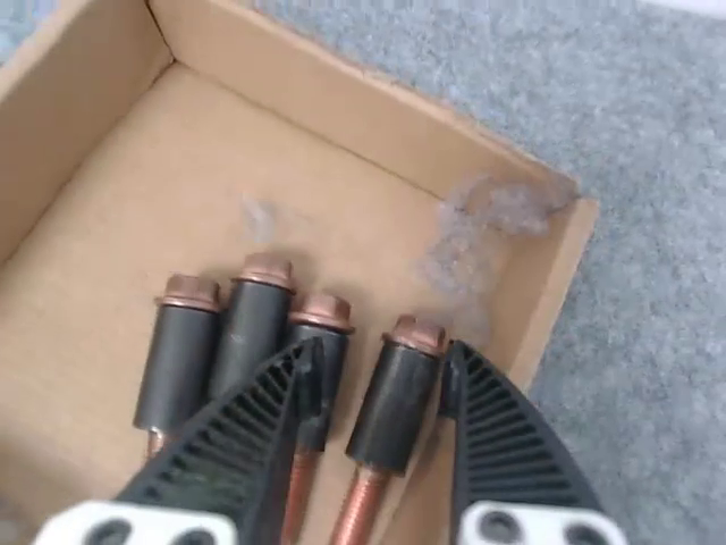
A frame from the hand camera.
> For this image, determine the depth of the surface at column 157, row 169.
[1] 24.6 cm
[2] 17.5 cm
2
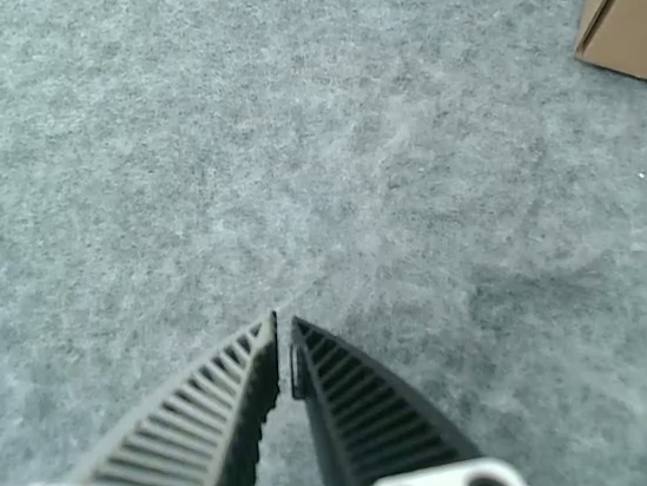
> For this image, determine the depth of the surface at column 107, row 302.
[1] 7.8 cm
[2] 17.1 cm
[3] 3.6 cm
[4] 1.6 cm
2
